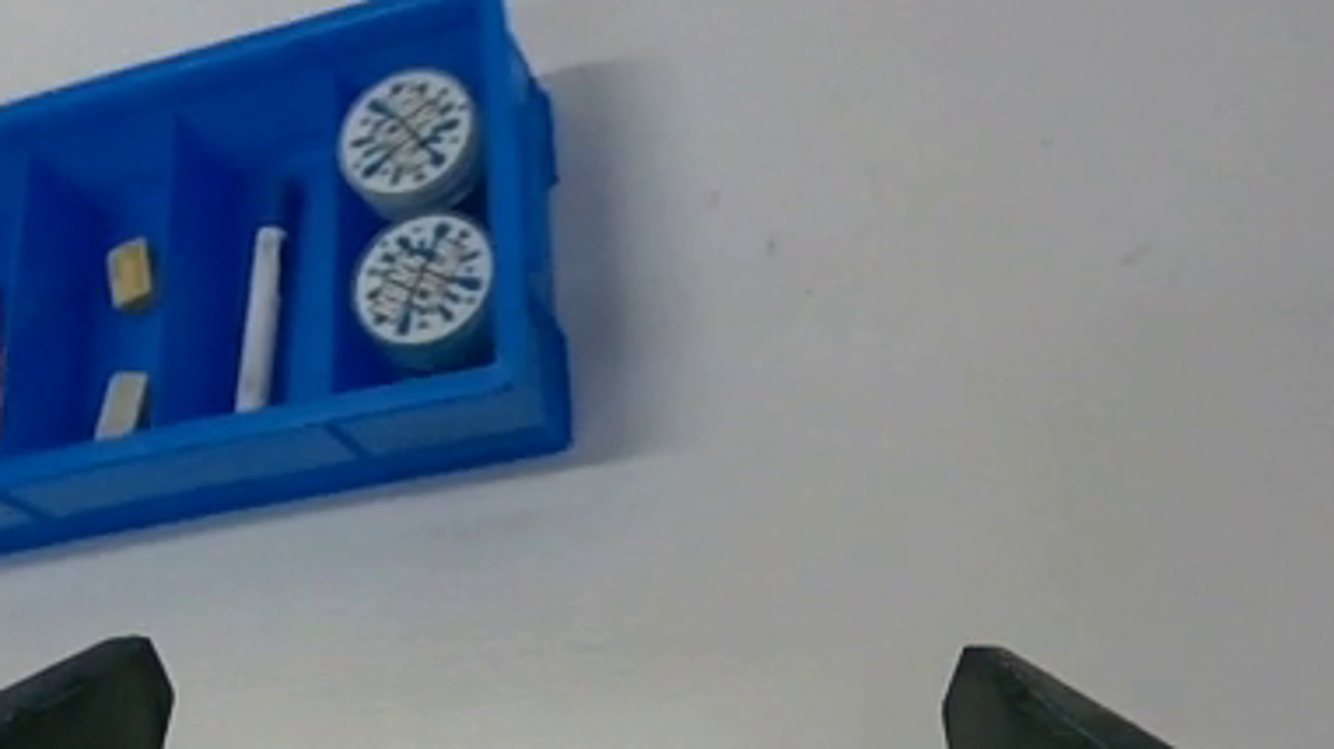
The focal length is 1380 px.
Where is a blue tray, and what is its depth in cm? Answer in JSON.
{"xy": [169, 152], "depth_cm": 63.6}
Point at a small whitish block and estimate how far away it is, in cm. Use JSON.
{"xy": [131, 390], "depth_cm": 65.1}
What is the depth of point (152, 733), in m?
0.148
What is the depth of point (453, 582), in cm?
58.6
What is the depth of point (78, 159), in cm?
67.0
